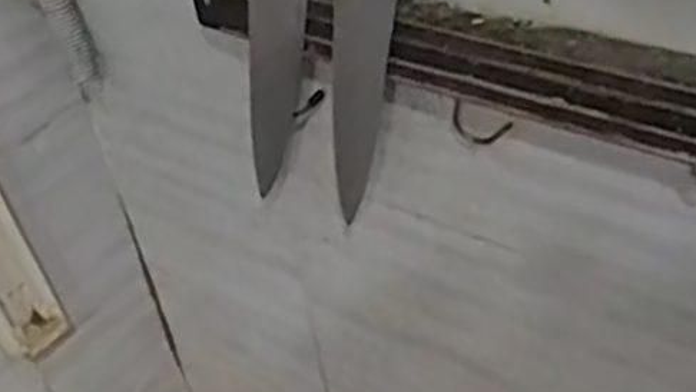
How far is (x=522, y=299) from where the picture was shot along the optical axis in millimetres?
548

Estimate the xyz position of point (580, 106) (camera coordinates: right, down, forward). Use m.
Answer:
(0.103, -0.040, 0.412)

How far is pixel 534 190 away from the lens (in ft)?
1.608

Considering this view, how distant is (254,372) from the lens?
817 mm

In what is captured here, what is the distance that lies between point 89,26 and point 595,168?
1.218ft

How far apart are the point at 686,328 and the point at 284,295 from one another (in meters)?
0.313

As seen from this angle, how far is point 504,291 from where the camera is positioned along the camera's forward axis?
55.3 cm

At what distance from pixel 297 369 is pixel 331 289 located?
4.97 inches

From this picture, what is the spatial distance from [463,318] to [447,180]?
0.367 feet

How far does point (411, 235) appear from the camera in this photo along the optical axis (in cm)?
57.4

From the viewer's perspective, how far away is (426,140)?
0.514m

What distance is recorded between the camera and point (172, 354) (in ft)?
2.906

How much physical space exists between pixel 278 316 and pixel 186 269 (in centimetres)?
9.4

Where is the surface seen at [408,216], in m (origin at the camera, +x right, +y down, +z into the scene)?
(0.036, 0.012, 0.565)

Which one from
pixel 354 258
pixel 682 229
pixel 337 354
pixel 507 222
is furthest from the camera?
pixel 337 354

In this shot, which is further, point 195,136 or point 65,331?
point 65,331

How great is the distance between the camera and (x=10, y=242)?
685 mm

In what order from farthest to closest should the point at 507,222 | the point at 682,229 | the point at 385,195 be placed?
the point at 385,195
the point at 507,222
the point at 682,229

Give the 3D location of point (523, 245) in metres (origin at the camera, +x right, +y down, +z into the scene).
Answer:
(0.097, 0.027, 0.520)

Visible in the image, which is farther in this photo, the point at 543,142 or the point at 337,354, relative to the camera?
the point at 337,354

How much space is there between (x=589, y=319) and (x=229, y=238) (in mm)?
288

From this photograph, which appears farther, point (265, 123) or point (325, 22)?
point (265, 123)

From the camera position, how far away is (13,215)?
2.219ft
